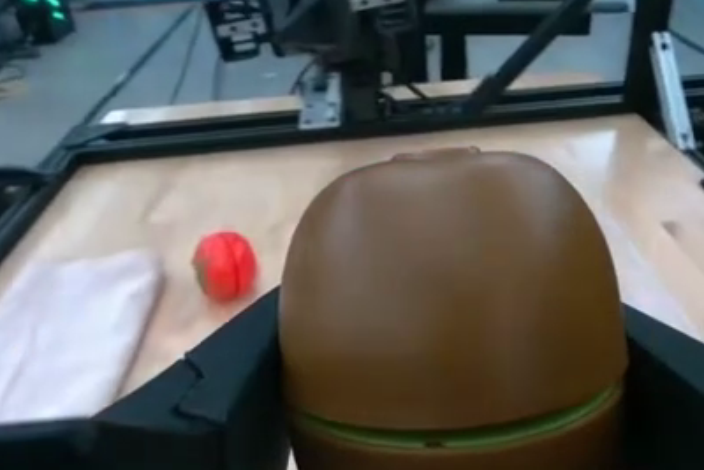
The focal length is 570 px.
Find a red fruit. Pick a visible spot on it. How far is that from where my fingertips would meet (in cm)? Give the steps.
Where the fingertips would meet: pixel (455, 322), depth ~ 11.0 cm
Red fruit: pixel (224, 261), depth ~ 45.0 cm
Ahead = object depth - fingertip depth = 45.0 - 11.0 = 34.0 cm
Right of the fingertips ~ -15.1 cm
Down from the fingertips ~ 1.1 cm
Straight-line distance = sqrt(ahead**2 + right**2 + down**2) = sqrt(34.0**2 + (-15.1)**2 + 1.1**2) = 37.2 cm
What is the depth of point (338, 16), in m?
0.475
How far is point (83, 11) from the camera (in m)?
5.021
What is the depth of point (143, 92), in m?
3.317
